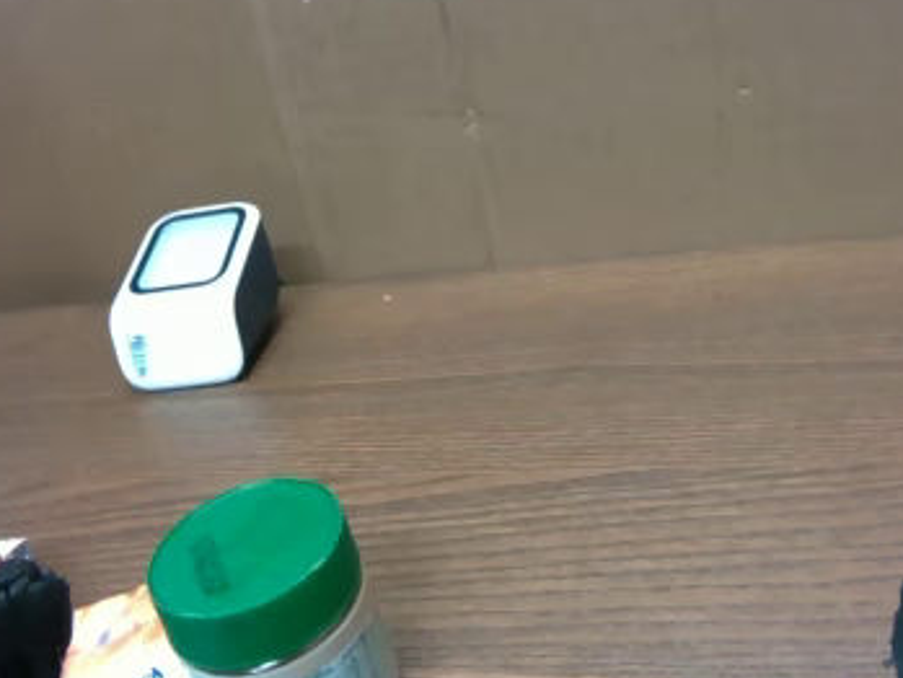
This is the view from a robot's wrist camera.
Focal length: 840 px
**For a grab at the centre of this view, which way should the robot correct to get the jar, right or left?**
left

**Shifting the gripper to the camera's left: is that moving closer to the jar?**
yes

